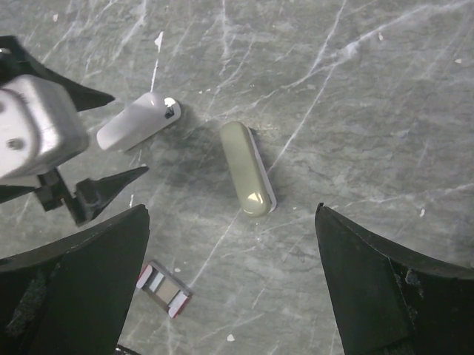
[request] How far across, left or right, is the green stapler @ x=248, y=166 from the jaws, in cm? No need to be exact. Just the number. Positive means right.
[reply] 1
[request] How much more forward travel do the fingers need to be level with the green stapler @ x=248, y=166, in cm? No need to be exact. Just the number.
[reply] 12
